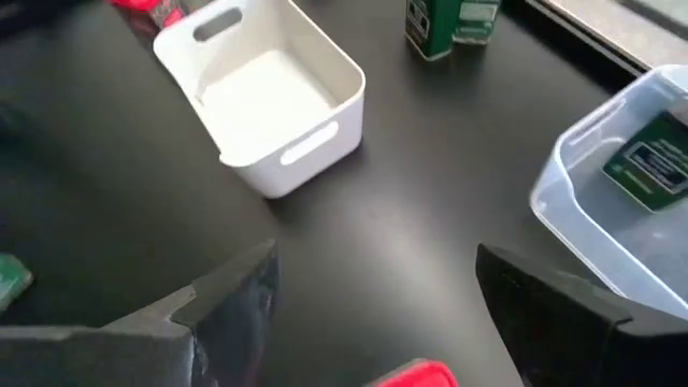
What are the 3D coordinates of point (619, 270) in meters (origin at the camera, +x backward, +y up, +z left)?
(-0.255, -0.056, -0.202)

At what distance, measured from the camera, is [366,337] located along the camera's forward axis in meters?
0.282

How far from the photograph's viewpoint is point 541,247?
0.294 meters

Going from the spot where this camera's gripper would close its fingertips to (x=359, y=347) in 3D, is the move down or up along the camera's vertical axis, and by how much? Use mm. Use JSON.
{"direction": "down", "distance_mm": 105}

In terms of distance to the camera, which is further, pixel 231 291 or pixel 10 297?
pixel 10 297

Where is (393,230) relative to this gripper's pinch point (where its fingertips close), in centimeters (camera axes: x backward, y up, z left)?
(-20.8, -1.4, -3.2)

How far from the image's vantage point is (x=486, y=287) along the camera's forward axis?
0.100 metres

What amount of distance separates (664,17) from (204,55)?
49.9 centimetres

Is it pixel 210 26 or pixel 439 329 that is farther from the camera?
pixel 210 26

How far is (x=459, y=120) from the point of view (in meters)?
0.358

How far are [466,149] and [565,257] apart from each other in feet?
0.423

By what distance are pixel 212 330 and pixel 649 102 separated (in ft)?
1.169

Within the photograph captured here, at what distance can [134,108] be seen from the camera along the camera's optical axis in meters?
0.422

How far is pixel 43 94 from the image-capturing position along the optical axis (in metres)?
0.453

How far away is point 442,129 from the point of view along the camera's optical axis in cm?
35.6

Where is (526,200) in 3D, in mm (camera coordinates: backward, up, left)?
(-314, -5, -162)

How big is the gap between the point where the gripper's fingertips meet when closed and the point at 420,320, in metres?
0.198

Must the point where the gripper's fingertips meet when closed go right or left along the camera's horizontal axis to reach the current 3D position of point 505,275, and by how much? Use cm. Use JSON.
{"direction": "right", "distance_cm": 3.0}

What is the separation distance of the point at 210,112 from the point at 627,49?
1.478 ft

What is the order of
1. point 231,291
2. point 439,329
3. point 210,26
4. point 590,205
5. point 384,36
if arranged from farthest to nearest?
point 384,36 → point 210,26 → point 590,205 → point 439,329 → point 231,291

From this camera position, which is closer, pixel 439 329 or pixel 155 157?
pixel 439 329

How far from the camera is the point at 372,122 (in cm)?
37.0

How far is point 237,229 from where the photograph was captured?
1.104 ft

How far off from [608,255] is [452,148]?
15.6cm

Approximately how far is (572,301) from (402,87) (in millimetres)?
348

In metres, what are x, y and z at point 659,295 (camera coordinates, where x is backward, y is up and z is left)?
(-0.234, -0.068, -0.212)

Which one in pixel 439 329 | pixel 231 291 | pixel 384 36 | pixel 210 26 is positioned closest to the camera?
pixel 231 291
